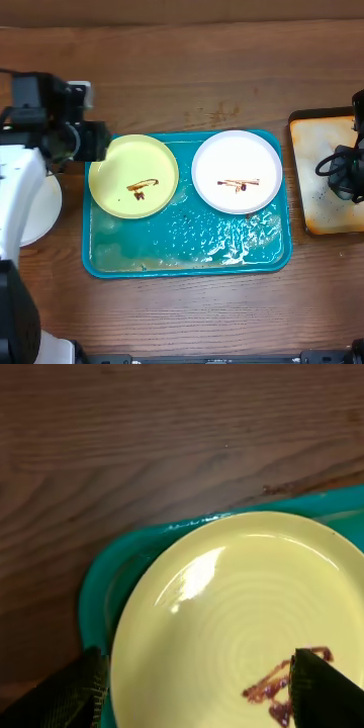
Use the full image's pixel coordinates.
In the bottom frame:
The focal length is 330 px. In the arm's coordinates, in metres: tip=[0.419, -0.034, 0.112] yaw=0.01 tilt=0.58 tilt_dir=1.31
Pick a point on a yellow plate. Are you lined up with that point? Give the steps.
Yellow plate: at (249, 616)
Going straight down, the gripper lands at: (167, 619)
Offset right in the picture ≈ 0.054 m
Offset up in the picture ≈ 0.000 m
Picture right, in the arm's axes = (cos(yaw), sin(yaw)) = (cos(0.01), sin(0.01)) = (1.000, 0.010)
Picture up, in the arm's axes = (-sin(yaw), cos(yaw)) = (-0.010, 1.000)
Move = offset right × picture right + offset up × picture up = 0.054 × (1.000, 0.010) + 0.000 × (-0.010, 1.000) = (0.054, 0.001) m
Target = tip + move = (0.419, -0.034) + (0.054, 0.001) = (0.473, -0.033) m
Length of the move = √(0.054² + 0.001²) = 0.054 m
Lined up (within 0.02 m)? 0.054 ≥ 0.02, so no
